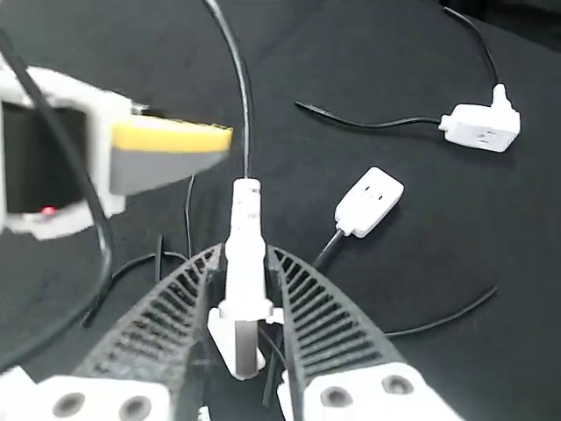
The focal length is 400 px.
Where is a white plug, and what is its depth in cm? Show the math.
Pixel: (474, 126)
Edges: (470, 104), (495, 151)
Apparent size = √((495 − 470)² + (151 − 104)²) = 53 px
Real size ≈ 4.4 cm
Distance from the camera = focal length × real size ÷ apparent size = 400 × 4.4 ÷ 53 = 33.2 cm
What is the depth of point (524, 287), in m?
0.276
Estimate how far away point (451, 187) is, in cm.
31.7
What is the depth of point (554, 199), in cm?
30.6
